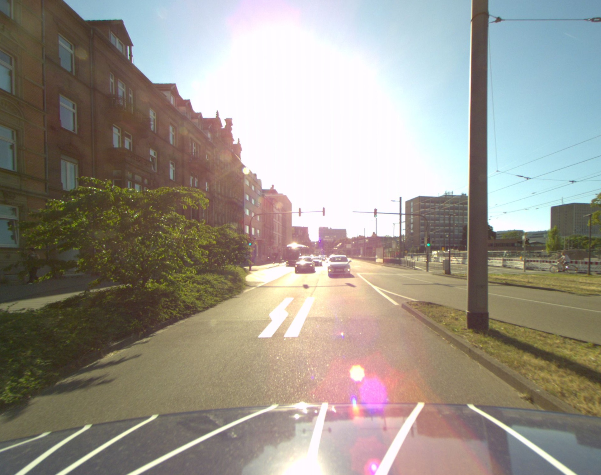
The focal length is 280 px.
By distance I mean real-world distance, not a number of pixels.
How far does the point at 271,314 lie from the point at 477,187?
5940 millimetres

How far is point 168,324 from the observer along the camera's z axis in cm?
684

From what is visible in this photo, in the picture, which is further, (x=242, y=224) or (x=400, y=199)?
(x=242, y=224)

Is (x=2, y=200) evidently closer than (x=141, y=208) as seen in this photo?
No

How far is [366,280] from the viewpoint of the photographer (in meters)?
15.1

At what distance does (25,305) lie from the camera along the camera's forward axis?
9.82 metres

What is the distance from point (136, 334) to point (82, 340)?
3.12 feet

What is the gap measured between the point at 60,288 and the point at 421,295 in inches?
612

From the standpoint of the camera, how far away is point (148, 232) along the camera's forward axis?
705 centimetres

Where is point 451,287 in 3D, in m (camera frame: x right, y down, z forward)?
(6.97, 2.28, 12.30)

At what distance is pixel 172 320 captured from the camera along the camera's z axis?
6845 mm

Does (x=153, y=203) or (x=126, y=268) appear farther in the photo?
(x=153, y=203)

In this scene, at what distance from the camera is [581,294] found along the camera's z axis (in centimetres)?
1023

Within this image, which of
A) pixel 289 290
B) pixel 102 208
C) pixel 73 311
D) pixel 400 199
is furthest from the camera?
pixel 400 199

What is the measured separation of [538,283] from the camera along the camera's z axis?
45.4ft

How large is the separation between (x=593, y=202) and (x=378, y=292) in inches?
3214

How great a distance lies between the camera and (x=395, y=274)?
63.8 feet

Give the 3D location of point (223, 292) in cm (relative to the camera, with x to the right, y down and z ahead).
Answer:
(-283, 211, 1082)

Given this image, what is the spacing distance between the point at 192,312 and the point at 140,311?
1734mm

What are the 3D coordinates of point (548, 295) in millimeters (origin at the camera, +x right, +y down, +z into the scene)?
(9528, 2199, 9915)

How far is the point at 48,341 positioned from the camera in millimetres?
4120

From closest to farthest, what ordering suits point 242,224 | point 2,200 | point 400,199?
point 2,200
point 400,199
point 242,224

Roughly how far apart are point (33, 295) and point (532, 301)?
17.9 m
